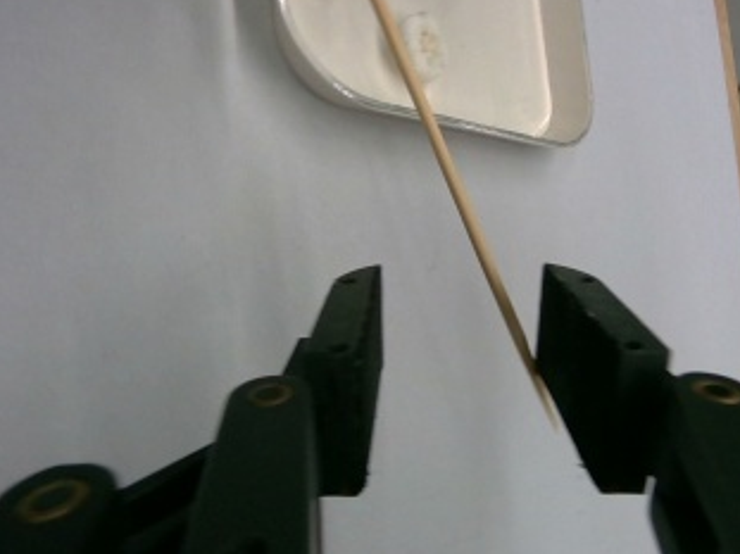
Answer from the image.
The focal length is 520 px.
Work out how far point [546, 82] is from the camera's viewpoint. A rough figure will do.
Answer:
roughly 0.23 meters
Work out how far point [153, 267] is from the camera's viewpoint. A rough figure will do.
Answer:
roughly 0.13 meters
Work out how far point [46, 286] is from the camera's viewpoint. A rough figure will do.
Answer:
roughly 0.12 meters
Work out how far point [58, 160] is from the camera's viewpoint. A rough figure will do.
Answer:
roughly 0.12 meters
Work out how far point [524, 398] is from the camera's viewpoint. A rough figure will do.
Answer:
roughly 0.20 meters
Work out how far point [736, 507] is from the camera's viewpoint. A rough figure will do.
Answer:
roughly 0.05 meters
